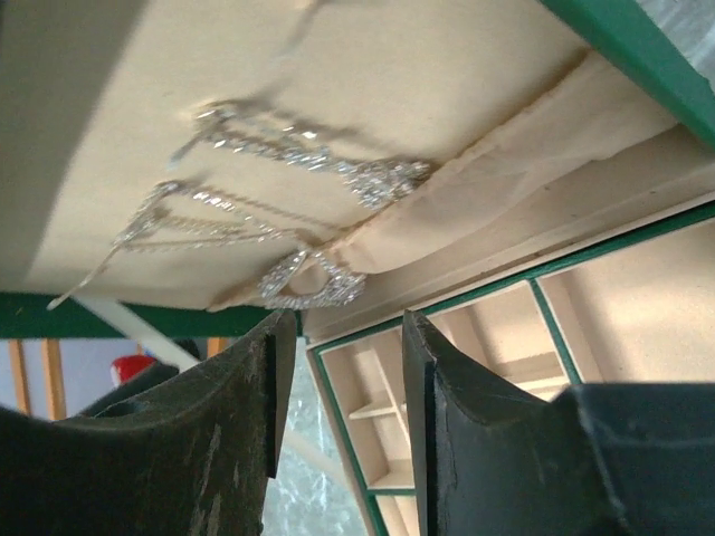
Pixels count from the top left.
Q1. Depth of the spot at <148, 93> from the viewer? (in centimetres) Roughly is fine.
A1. 10

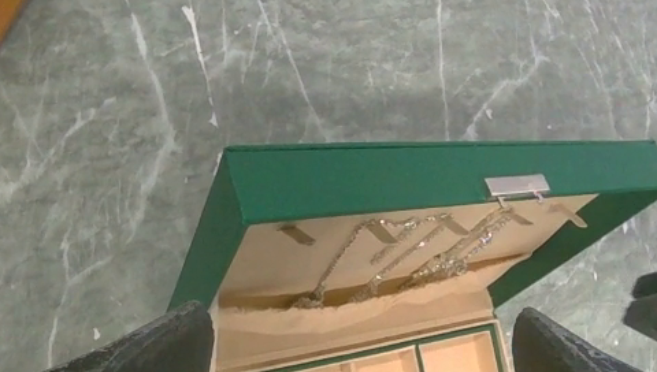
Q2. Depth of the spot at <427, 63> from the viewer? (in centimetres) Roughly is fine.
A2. 54

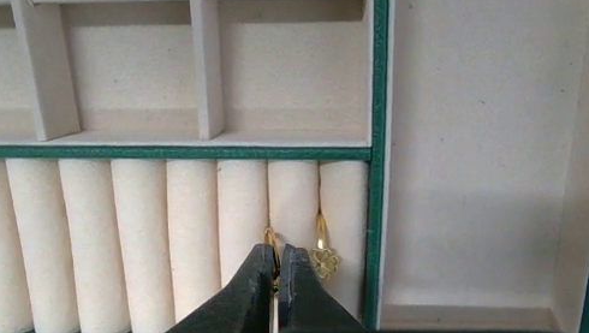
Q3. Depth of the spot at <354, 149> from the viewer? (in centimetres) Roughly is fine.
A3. 15

